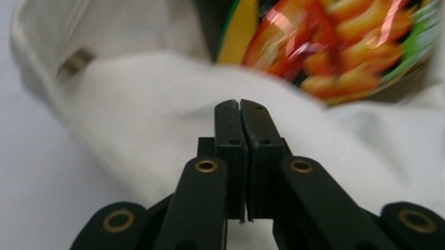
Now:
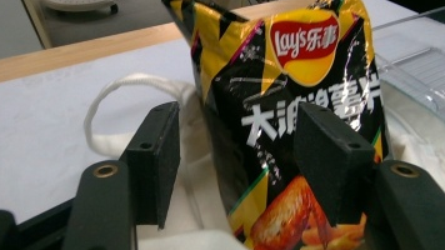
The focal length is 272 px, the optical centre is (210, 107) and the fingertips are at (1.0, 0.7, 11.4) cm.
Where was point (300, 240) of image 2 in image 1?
[302, 69]
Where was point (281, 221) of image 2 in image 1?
[277, 44]
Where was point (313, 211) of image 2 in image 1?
[321, 30]
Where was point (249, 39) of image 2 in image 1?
out of view
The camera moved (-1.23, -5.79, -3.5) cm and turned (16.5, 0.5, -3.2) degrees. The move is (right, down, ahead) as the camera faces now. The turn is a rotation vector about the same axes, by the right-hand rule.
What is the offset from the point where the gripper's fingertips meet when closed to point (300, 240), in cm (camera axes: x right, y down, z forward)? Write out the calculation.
Match in image 1: (302, 69)
Lens distortion: small
Without the rotation = (302, 69) rotated by (-16.5, -0.5, 3.2) degrees = (300, 153)
Disparity in y = 153 - 240 = -87 px
Pixels from centre = 153 - 107 = 46 px
Depth = (focal length * move down - pixels from centre * move ahead) / disparity = (272 * (-5.79) - 46 * (-3.5)) / (-87) = (-1574.88 - (-161)) / (-87) = -1413.88 / (-87) = 16.3 cm
Right of the camera = (x - centre x) * depth / focal length = (300 - 210) * 16.3 / 272 = 5.4 cm
Down from the camera = (y - centre y) * depth / focal length = (240 - 107) * 16.3 / 272 = 8.0 cm
Offset = (right, down, depth) - fingertips = (5.4, 8.0, 16.3) - (1.0, 0.7, 11.4) = (4.4, 7.3, 4.9) cm
Between the fingers? no
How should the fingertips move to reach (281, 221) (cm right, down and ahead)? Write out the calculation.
Match in image 1: (277, 44)
Lens distortion: small
Without the rotation = (277, 44) rotated by (-16.5, -0.5, 3.2) degrees = (274, 127)
Disparity in y = 127 - 221 = -94 px
Pixels from centre = 127 - 107 = 20 px
Depth = (focal length * move down - pixels from centre * move ahead) / disparity = (272 * (-5.79) - 20 * (-3.5)) / (-94) = (-1574.88 - (-70)) / (-94) = -1504.88 / (-94) = 16.0 cm
Right of the camera = (x - centre x) * depth / focal length = (281 - 210) * 16.0 / 272 = 4.2 cm
Down from the camera = (y - centre y) * depth / focal length = (221 - 107) * 16.0 / 272 = 6.7 cm
Offset = (right, down, depth) - fingertips = (4.2, 6.7, 16.0) - (1.0, 0.7, 11.4) = (3.2, 6.0, 4.6) cm
Between the fingers? no
